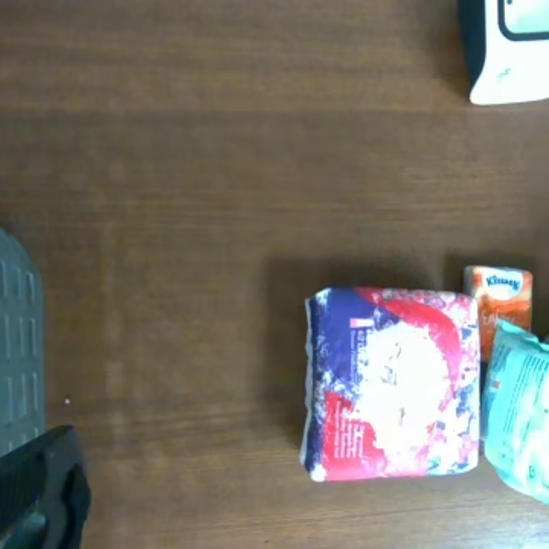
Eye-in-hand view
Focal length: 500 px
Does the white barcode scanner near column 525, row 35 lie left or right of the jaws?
right
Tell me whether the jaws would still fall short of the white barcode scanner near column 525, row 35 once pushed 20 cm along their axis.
yes
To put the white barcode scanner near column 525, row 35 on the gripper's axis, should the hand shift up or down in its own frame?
up
